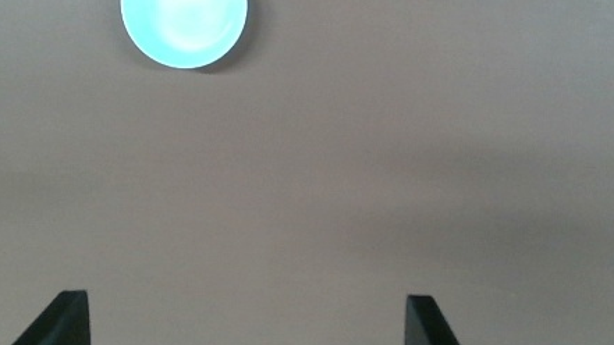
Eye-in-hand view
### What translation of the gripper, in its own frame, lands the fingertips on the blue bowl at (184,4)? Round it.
The blue bowl is 9 cm to the left, 12 cm up and 40 cm forward.

